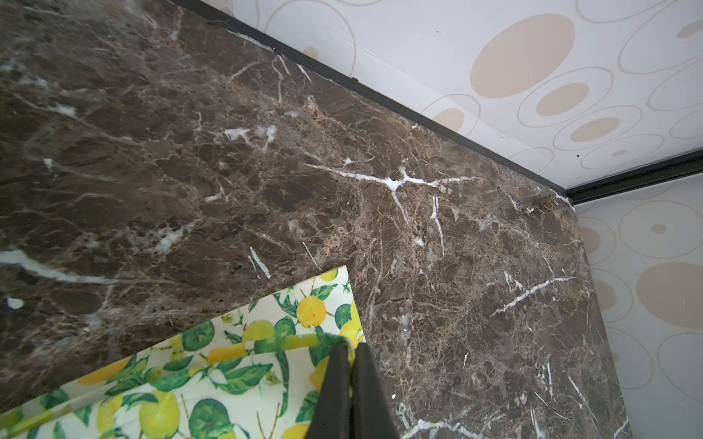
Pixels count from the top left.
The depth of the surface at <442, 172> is 0.325 meters.
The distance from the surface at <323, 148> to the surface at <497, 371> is 0.305 meters.
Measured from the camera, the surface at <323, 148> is 0.240 meters away.
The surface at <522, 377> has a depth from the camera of 0.307 meters.
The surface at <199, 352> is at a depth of 0.155 meters.
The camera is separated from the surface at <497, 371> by 0.286 meters.
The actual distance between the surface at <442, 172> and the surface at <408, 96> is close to 0.110 meters.
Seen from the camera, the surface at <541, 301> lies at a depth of 0.370 meters.
